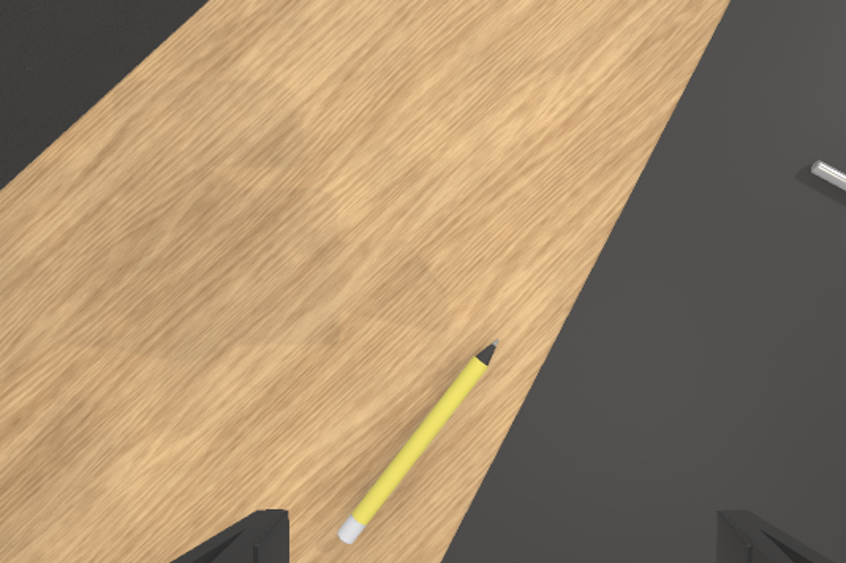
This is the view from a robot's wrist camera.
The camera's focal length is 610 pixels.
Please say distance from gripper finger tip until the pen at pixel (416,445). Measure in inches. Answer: roughly 8.2 in
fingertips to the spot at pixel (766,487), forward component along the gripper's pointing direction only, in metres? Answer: 0.213 m or so.
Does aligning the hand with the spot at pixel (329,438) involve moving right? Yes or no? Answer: no
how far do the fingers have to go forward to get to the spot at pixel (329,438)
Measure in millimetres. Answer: 206 mm along the approach axis.
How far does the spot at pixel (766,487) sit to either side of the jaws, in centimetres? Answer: It comes to 14.4 cm right.
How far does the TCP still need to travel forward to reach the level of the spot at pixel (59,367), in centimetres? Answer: 20.2 cm from the fingertips.
